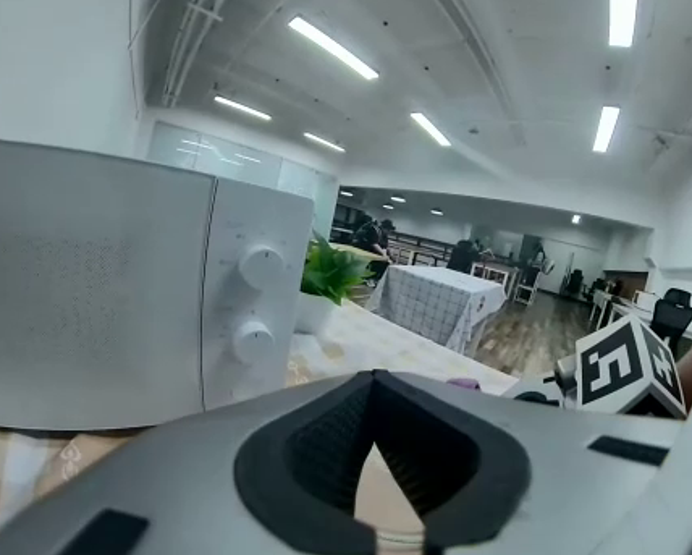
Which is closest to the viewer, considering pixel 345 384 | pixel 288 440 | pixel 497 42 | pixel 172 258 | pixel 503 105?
pixel 288 440

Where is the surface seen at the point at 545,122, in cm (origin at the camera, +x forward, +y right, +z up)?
(264.3, 311.7, 239.5)

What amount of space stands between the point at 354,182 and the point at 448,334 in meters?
5.312

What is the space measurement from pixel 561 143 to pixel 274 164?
598.4 cm

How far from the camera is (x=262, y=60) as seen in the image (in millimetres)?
3322

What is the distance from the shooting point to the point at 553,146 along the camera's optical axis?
3128 millimetres

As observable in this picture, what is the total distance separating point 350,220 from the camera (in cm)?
596.6

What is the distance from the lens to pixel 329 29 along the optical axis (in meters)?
2.402

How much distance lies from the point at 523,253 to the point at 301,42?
629.7cm

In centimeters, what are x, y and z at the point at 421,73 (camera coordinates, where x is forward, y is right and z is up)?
(289.4, 111.3, 312.6)

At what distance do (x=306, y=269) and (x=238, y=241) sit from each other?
198 millimetres

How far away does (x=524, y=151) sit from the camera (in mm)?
3622

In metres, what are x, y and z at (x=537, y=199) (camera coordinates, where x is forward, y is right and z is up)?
(3.626, 3.572, 1.398)

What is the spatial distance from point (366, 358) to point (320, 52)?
4.443m

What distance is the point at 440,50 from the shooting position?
89.59 inches

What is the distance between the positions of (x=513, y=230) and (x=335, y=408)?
6.396 m

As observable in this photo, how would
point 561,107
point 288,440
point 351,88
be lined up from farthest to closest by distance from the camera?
point 351,88, point 561,107, point 288,440

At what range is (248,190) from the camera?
0.637ft

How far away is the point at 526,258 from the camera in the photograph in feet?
16.412

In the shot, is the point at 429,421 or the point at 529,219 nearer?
the point at 429,421

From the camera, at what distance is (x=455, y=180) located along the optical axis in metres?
4.518

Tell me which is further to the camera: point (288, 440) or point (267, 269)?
point (267, 269)

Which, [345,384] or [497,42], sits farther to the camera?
[497,42]
